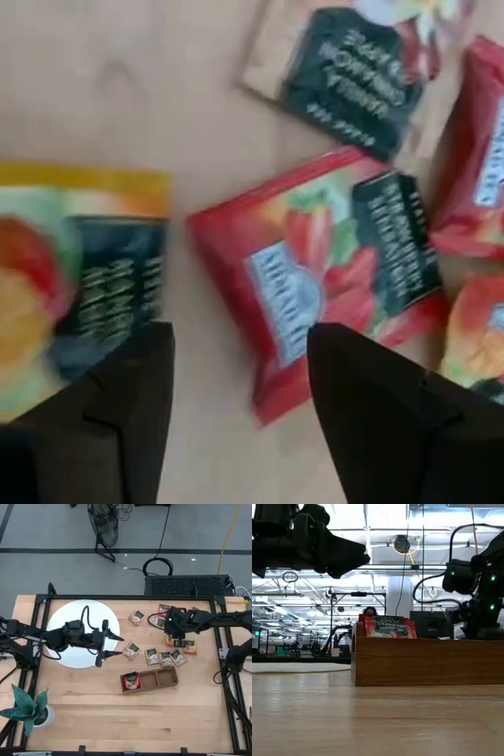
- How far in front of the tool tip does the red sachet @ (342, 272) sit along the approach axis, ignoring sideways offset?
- 2.5 cm
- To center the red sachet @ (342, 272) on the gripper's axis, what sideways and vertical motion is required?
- right 3.1 cm, then up 0.5 cm
